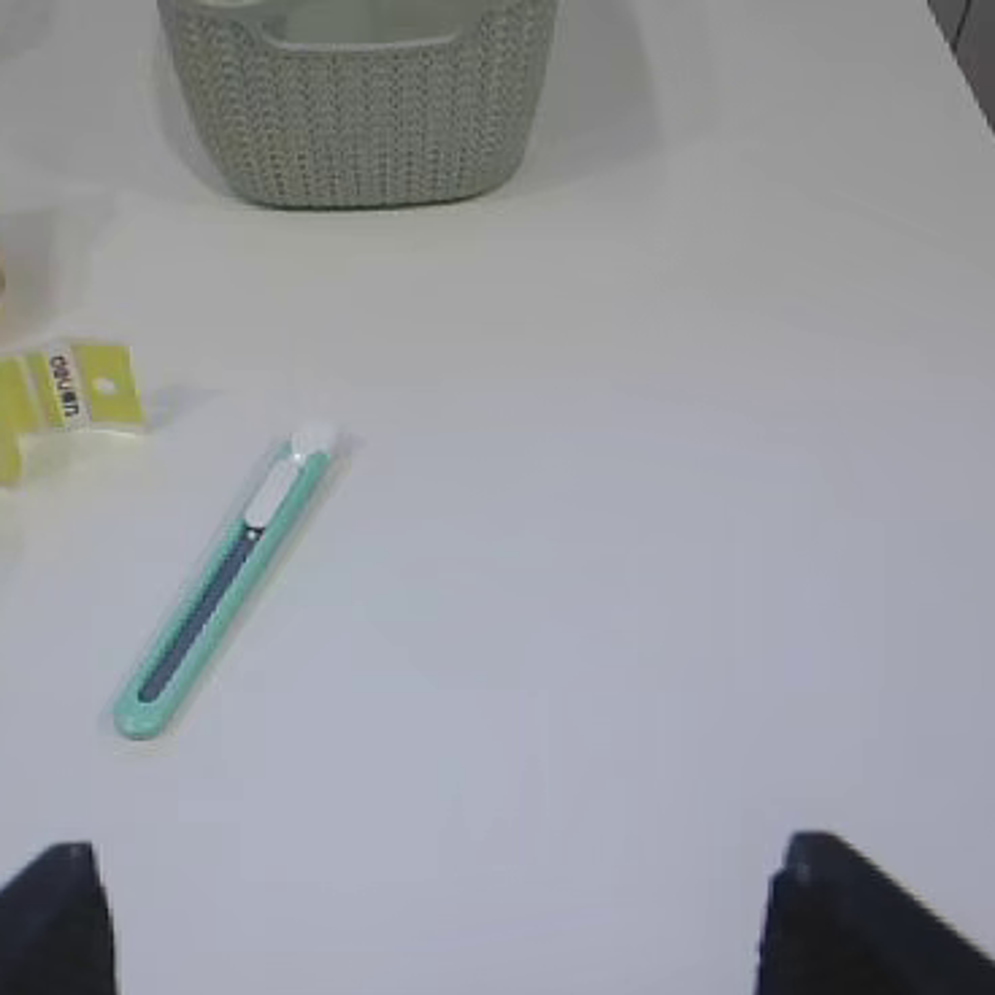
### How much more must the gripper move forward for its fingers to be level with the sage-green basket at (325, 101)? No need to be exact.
0.41 m

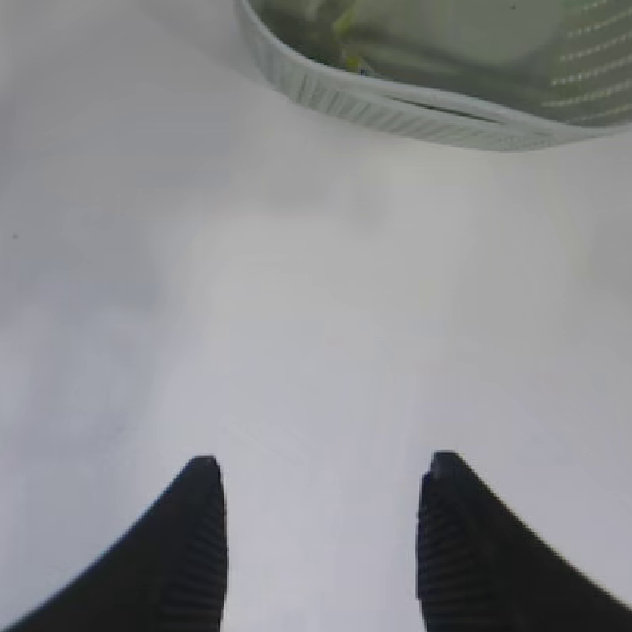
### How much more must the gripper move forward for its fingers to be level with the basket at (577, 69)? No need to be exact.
0.22 m

